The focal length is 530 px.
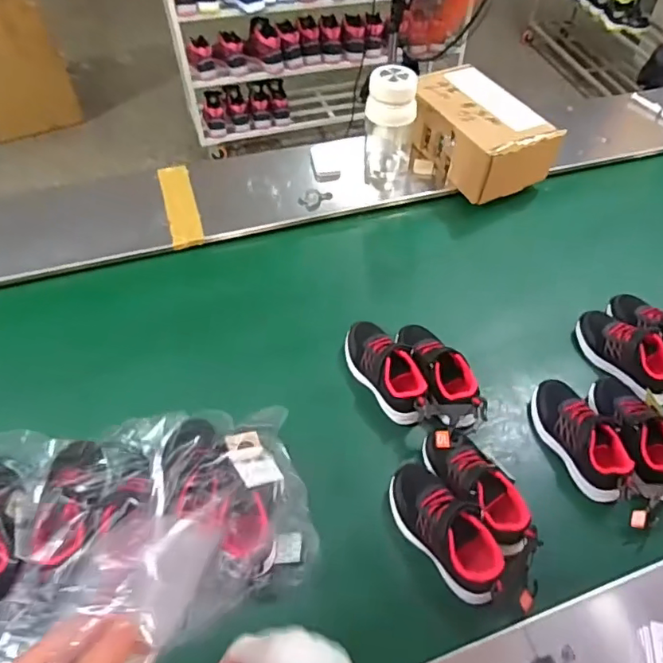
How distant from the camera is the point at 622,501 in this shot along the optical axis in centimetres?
68.2

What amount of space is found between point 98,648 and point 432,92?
3.466 ft

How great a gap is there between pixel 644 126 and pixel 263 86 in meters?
1.311

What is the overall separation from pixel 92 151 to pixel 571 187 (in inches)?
73.76

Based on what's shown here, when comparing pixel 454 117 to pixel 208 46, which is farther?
pixel 208 46

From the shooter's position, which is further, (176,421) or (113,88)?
(113,88)

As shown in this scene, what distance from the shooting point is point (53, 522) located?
0.623m

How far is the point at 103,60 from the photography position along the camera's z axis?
8.087 feet

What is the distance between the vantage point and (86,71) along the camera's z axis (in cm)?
242.1

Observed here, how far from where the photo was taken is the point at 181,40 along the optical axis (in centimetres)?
172.7

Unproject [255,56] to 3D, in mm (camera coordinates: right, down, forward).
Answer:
(-250, -937, 1823)

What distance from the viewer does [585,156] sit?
117.7 centimetres

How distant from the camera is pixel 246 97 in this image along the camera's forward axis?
1.965 meters

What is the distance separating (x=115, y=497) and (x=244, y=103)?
1678mm

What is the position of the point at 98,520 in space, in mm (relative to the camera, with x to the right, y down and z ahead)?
(-271, 223, 637)

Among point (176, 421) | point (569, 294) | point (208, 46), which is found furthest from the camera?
point (208, 46)

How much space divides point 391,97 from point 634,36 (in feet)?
6.001

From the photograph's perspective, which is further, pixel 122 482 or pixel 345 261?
pixel 345 261

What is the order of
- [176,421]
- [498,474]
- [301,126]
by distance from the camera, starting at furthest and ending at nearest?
[301,126], [176,421], [498,474]

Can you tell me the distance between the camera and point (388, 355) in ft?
2.536

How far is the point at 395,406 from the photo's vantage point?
0.763 meters

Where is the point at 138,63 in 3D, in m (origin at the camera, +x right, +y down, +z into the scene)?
(-0.893, -1.260, 2.558)

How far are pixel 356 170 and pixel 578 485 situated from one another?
78.5 centimetres
